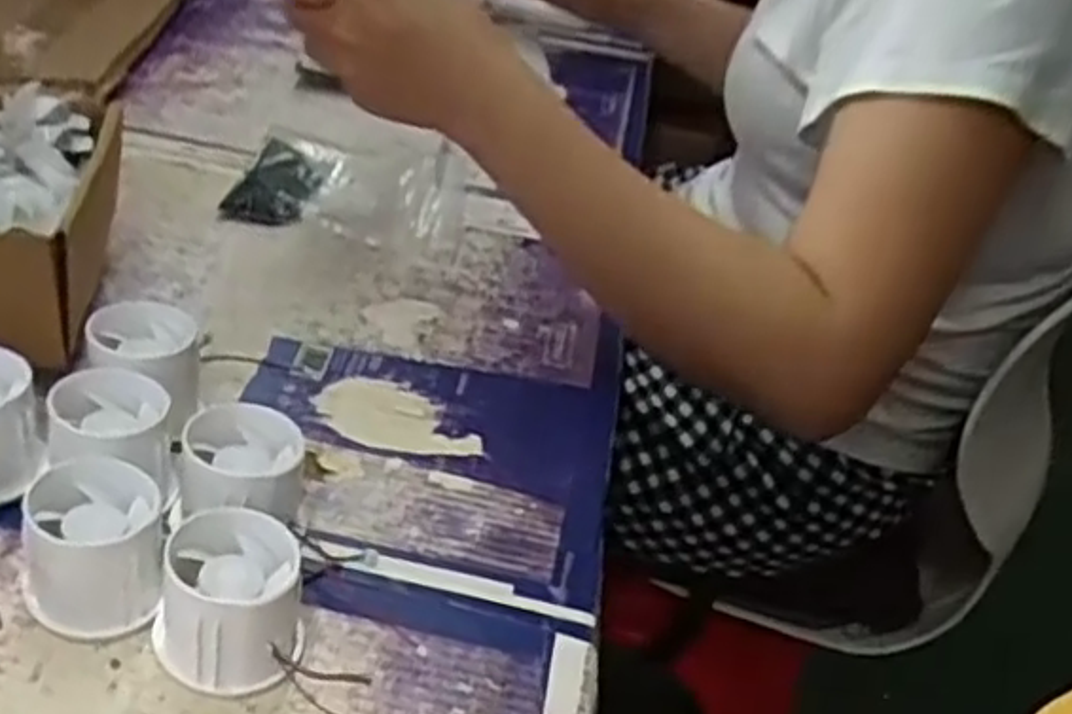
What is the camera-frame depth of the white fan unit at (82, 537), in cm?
44.1
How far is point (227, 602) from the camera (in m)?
0.41
